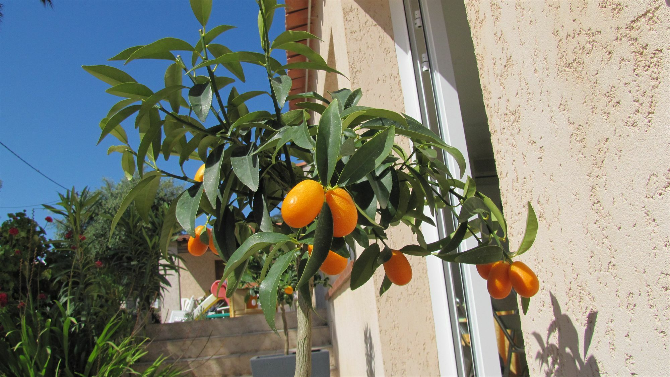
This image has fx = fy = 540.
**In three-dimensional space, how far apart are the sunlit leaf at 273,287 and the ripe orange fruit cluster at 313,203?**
approx 85mm

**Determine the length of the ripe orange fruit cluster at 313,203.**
close to 57mm

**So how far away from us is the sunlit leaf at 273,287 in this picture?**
About 435mm from the camera.

